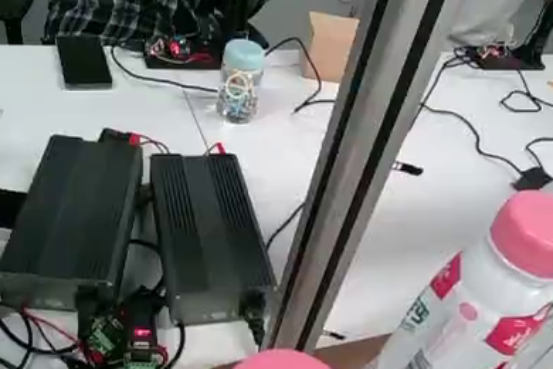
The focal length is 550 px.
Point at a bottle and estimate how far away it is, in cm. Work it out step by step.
Position in the image: (487, 303)
Edges: (424, 291), (512, 357)
Size in the image = sqrt((512 - 424)**2 + (357 - 291)**2) = 110 px
Real size ~ 5.3 cm
Distance from the camera = focal length * real size / size in the image = 550 * 5.3 / 110 = 26.5 cm
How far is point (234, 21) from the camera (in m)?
1.206
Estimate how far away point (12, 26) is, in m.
1.330
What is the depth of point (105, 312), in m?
0.603
